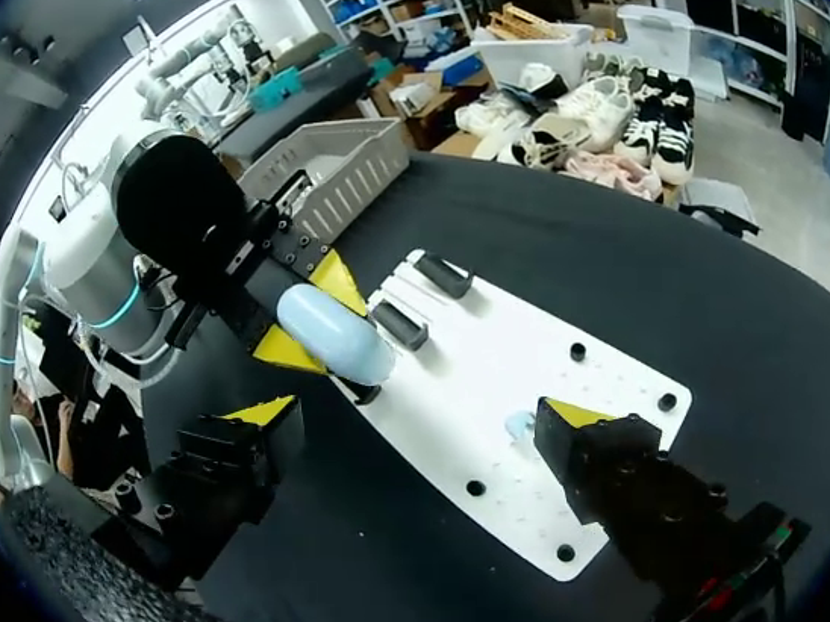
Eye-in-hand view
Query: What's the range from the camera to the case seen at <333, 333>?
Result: around 11.8 cm
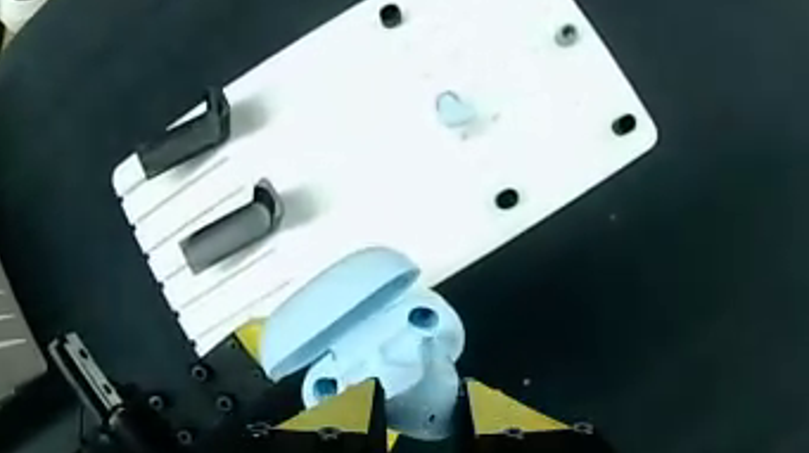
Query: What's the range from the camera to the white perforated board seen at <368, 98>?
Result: around 27.2 cm
